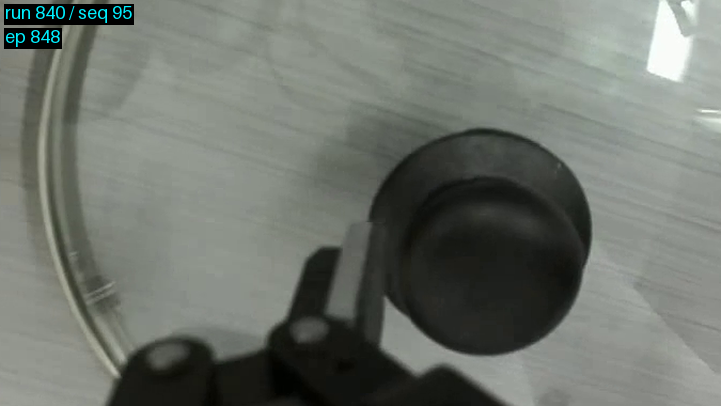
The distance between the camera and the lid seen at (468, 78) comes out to 225 millimeters.
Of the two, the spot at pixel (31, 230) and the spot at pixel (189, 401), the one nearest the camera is the spot at pixel (189, 401).
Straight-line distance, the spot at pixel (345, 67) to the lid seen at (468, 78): 36 millimeters.
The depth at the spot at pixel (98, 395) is 274 millimeters.
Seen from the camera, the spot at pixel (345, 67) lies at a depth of 227 millimeters.
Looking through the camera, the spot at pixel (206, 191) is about 244 millimeters away.
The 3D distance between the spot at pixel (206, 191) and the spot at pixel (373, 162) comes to 51 millimeters.
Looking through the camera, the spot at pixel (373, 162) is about 236 millimeters away.
